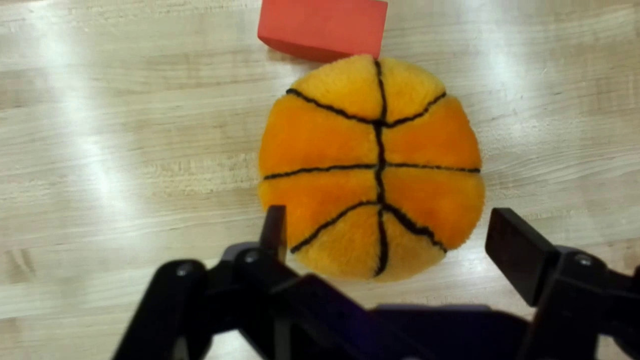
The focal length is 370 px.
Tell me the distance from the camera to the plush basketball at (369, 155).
181 mm
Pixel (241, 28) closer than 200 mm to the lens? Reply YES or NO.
NO
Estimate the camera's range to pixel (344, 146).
183 mm
